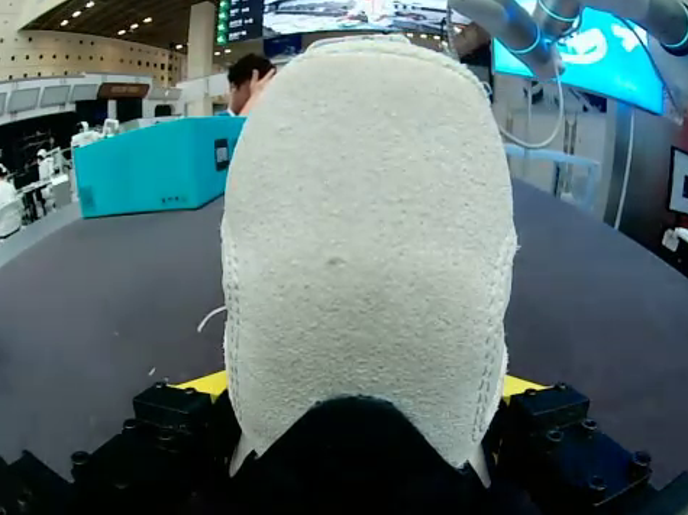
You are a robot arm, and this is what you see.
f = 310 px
farther from lens, the spot at pixel (186, 23) or the spot at pixel (543, 165) ... The spot at pixel (186, 23)
distance between the spot at pixel (616, 297) and the spot at pixel (174, 156) ... 1.8 feet
Distance (the spot at pixel (543, 165), the spot at pixel (196, 84)) ... 23.0 feet
camera proximity the spot at pixel (616, 297) vs the spot at pixel (183, 65) ... The spot at pixel (616, 297)
camera distance the spot at pixel (196, 84) minus the spot at pixel (174, 156) ... 17.2 feet
camera range to the spot at pixel (309, 116) ... 0.2 feet
